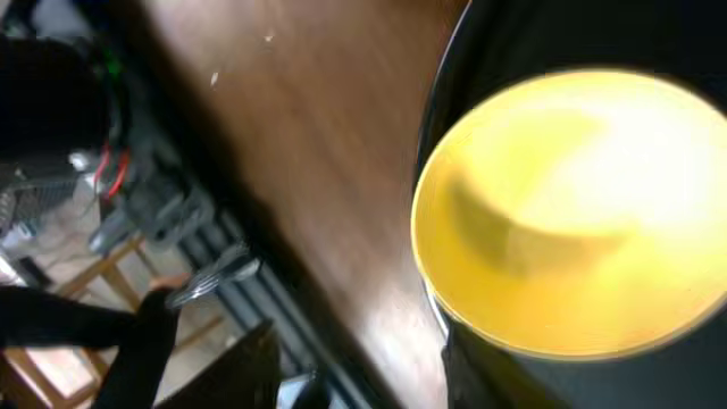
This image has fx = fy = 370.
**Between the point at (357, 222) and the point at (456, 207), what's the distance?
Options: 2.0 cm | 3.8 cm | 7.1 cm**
7.1 cm

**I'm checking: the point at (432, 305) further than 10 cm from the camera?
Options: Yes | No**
Yes

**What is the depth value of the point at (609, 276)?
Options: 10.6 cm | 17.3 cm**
17.3 cm

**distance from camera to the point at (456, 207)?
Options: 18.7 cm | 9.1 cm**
18.7 cm

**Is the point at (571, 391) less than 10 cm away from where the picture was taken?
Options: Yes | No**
No

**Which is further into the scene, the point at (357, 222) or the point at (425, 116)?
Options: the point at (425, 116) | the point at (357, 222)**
the point at (357, 222)

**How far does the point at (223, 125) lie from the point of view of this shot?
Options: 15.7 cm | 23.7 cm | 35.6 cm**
23.7 cm

